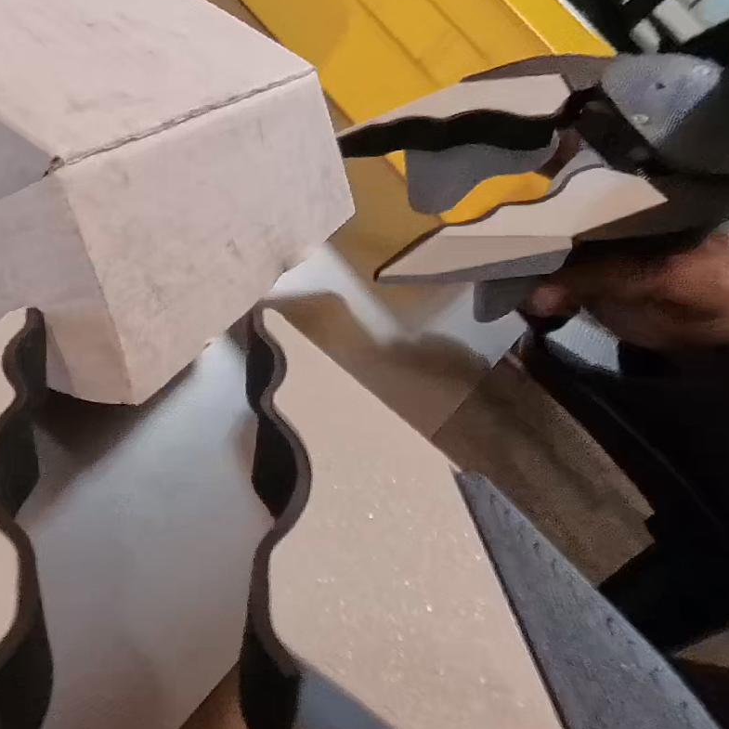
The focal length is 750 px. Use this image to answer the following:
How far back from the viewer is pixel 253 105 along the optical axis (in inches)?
7.98

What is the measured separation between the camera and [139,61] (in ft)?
0.606

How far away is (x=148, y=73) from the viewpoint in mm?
181

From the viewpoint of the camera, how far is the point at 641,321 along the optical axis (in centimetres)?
41.2

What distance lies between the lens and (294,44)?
48.0 cm

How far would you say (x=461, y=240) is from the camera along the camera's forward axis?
28.2 centimetres

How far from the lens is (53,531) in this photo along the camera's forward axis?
0.172 metres

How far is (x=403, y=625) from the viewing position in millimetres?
77
